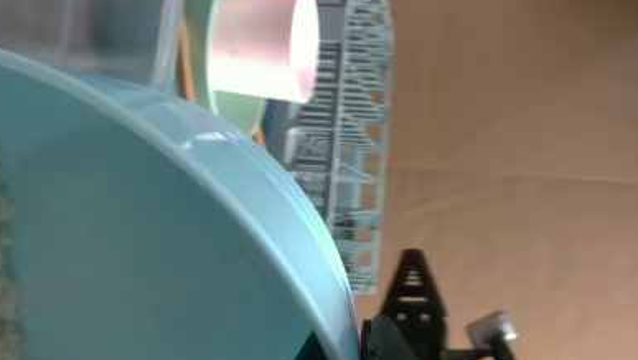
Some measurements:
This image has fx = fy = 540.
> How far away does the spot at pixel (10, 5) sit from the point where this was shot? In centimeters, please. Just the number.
17.6
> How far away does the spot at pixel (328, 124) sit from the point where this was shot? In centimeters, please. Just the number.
47.3
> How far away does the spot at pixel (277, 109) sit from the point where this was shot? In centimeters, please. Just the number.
47.7
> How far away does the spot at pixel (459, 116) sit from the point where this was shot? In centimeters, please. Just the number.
105.6
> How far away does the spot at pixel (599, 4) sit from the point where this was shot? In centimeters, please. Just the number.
99.4
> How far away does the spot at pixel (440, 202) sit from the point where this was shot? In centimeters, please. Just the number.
107.1
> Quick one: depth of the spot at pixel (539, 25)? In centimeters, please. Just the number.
101.7
